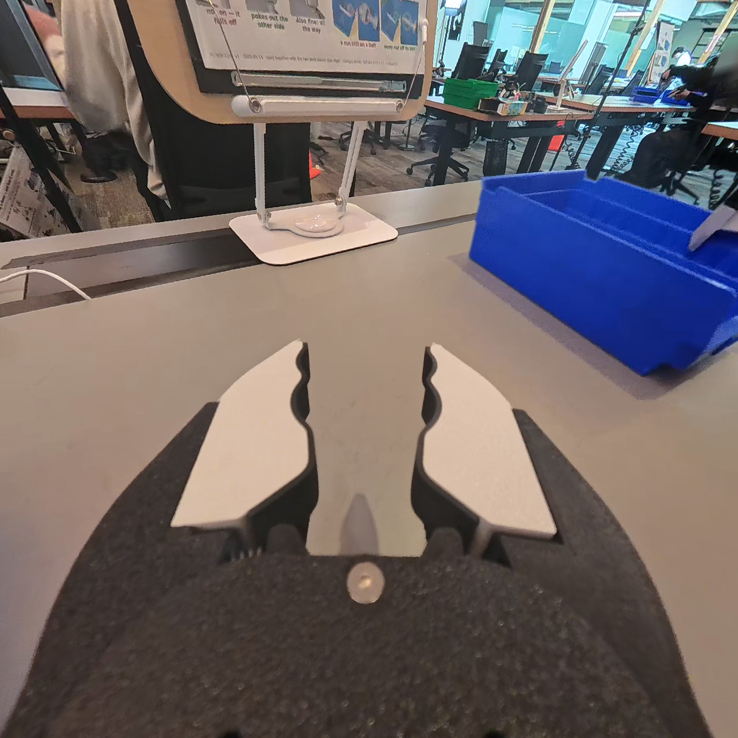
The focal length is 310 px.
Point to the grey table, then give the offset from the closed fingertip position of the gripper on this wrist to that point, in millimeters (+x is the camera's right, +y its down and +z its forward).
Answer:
[160,359], offset (-183, 2, 129)

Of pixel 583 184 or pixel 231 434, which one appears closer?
pixel 231 434

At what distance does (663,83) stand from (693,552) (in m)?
4.82

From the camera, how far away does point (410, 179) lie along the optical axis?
128.42 inches

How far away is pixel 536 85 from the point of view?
4787 mm

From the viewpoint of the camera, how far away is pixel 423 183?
126.84 inches

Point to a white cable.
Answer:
(51, 274)

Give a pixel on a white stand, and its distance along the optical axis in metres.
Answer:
(313, 231), 0.458 metres

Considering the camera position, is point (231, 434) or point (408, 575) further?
point (231, 434)

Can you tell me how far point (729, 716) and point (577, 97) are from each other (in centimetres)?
403.7

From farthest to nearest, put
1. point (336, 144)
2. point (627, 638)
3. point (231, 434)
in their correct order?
point (336, 144) > point (231, 434) > point (627, 638)

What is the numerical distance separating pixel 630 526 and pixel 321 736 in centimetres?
25.2

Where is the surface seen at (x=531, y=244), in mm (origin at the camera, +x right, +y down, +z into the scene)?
(188, -144, 357)

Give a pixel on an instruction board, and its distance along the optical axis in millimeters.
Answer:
(303, 52), 312 millimeters

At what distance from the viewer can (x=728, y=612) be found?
17.5 cm

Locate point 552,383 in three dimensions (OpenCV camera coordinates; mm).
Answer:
(172, 14, 291)

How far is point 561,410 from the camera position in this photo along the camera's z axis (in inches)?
10.59

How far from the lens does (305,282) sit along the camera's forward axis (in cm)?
37.7

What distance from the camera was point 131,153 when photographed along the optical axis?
3.257 feet

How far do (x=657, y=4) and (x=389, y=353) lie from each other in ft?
26.24

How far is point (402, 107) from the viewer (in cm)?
39.2
